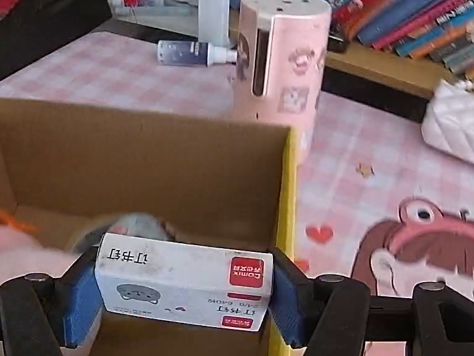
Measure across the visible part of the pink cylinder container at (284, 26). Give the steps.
Real size ≈ 7.6 cm
Edge pixels: (237, 68), (321, 79)
Size in the image = sqrt((321 - 237)^2 + (79 - 68)^2) = 85 px
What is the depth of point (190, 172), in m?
0.34
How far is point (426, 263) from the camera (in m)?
0.34
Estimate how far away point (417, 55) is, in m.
0.56
